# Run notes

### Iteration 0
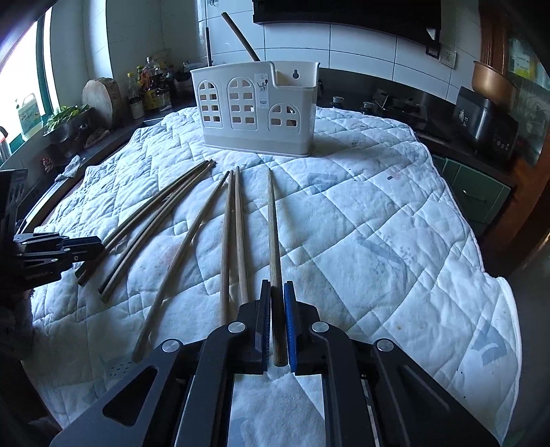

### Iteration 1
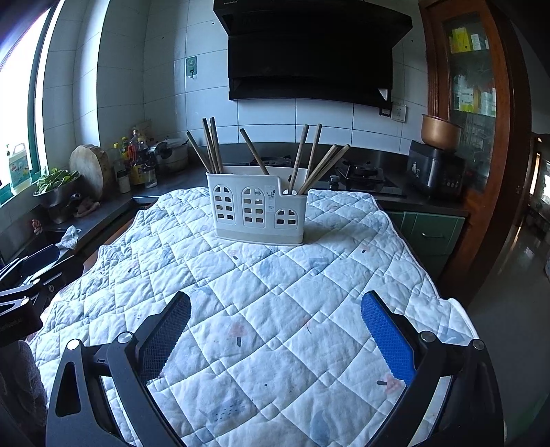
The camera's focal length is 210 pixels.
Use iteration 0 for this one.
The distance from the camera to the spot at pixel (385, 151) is three hundred eighteen millimetres.
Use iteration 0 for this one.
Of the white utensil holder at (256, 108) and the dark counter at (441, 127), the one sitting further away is the dark counter.
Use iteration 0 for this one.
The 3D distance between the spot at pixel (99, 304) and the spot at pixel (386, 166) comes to four hundred six millimetres.
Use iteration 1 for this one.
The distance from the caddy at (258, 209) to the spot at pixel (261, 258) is eighty-nine millimetres.
